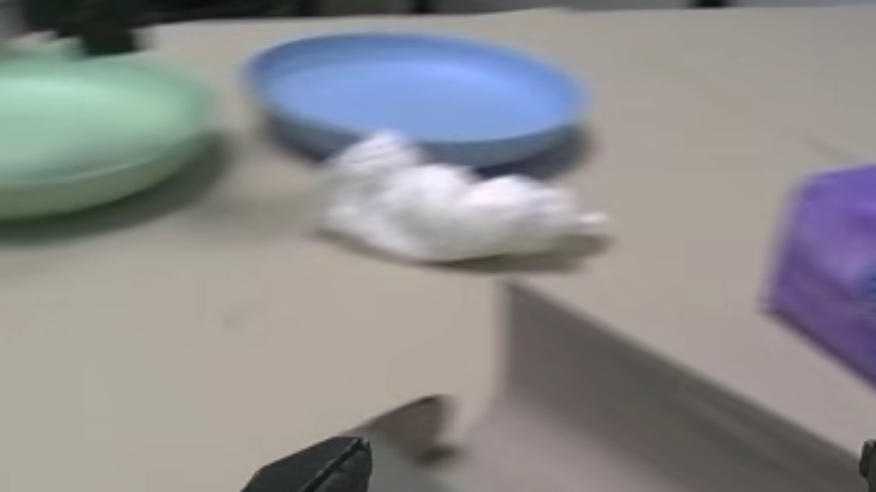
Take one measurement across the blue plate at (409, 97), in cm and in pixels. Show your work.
Actual span ≈ 18.4 cm
Edges: (251, 85), (581, 110)
Apparent span = √((581 − 251)² + (110 − 85)²) = 331 px
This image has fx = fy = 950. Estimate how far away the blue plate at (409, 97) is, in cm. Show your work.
Depth = focal length × actual span ÷ apparent span = 950 × 18.4 ÷ 331 = 52.8 cm
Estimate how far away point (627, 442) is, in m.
0.29
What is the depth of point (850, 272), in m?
0.36
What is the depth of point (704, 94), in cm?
66.8
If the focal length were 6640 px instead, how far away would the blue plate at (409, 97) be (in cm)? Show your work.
Depth = focal length × actual span ÷ apparent span = 6640 × 18.4 ÷ 331 = 369.1 cm
